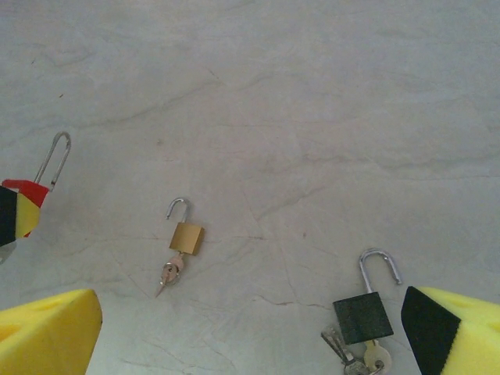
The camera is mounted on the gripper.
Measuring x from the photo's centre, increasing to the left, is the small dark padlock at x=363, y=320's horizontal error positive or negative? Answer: negative
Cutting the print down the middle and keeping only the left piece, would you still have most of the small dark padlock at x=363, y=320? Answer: no
